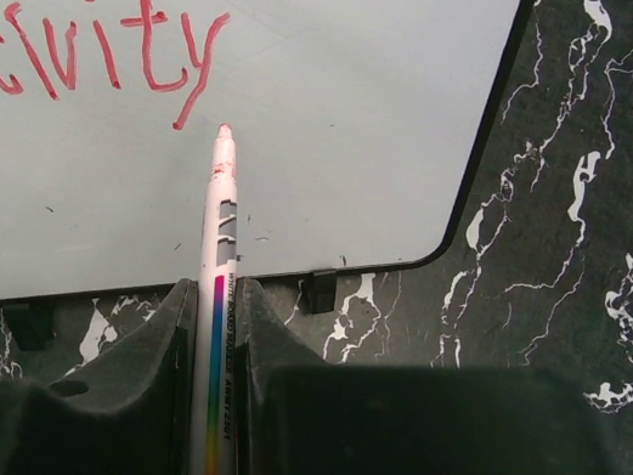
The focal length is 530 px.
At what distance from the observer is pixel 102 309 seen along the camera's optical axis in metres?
0.286

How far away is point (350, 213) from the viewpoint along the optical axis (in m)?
0.256

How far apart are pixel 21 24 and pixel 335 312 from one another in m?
0.220

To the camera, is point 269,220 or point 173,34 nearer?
point 173,34

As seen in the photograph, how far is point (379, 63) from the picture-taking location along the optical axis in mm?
204

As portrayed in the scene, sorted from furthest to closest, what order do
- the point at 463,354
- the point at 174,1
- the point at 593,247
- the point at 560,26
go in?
the point at 560,26 > the point at 593,247 > the point at 463,354 > the point at 174,1

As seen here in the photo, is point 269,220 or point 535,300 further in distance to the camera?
point 535,300

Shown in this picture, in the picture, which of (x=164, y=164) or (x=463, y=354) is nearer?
(x=164, y=164)

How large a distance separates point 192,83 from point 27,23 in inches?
2.39

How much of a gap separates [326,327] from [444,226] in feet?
0.297

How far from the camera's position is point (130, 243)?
24.3cm

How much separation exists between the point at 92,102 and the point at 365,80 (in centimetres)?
10.6

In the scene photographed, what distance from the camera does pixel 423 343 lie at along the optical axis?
326 mm

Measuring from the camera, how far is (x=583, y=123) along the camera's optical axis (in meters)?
0.378

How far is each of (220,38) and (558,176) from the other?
0.867 ft

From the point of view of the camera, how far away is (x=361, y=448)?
3.2cm

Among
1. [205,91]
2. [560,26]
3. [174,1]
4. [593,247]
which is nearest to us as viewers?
[174,1]

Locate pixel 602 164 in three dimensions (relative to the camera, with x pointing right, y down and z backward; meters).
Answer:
(0.187, -0.049, -0.375)

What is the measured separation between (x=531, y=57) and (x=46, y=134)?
320mm

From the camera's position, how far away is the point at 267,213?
24.7 centimetres

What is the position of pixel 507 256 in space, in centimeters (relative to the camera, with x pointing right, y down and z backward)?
(11.7, 1.2, -34.8)

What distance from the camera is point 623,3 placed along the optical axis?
1.322 feet

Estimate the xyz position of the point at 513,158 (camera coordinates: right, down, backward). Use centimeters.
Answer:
(12.6, -5.2, -36.1)
